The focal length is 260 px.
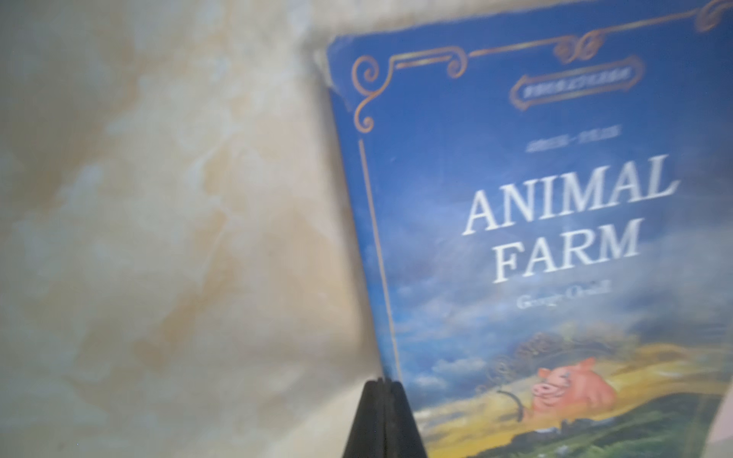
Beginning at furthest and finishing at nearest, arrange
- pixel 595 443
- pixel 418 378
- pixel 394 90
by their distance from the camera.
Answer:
pixel 595 443, pixel 418 378, pixel 394 90

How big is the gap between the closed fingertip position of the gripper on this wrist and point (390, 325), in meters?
0.025

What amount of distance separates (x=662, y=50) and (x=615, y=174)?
0.033 meters

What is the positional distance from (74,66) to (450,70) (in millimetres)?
95

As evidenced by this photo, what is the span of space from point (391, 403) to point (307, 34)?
100 millimetres

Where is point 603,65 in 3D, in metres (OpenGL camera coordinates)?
(0.064, 0.044, -0.071)

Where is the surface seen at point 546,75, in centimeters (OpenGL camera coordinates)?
(4.8, 4.2, -7.1)

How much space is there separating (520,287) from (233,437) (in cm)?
11.8

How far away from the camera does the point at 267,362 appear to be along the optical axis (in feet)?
0.302

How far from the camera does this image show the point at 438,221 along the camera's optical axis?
79 mm

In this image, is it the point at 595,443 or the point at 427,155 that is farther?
the point at 595,443

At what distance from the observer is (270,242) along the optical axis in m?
0.081

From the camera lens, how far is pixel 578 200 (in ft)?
0.260

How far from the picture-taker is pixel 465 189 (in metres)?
0.077

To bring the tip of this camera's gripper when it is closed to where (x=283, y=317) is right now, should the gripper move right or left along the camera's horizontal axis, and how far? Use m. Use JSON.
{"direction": "left", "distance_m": 0.031}

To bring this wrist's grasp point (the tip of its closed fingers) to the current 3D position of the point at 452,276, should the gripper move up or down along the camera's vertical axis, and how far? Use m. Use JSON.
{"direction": "up", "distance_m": 0.038}

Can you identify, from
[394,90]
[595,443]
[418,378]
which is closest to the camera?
[394,90]

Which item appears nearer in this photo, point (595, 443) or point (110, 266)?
point (110, 266)

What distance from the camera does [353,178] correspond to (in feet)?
0.251

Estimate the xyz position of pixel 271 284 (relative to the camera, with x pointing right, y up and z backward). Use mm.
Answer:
(-33, -15, -84)

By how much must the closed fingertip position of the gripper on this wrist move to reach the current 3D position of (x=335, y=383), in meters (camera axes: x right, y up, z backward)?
(-0.014, -0.003, -0.003)

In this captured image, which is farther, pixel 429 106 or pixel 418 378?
pixel 418 378

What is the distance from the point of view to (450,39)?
69 millimetres

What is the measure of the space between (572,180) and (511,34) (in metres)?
0.043

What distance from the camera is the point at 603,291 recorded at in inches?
3.53

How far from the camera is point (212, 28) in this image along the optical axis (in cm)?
6.4
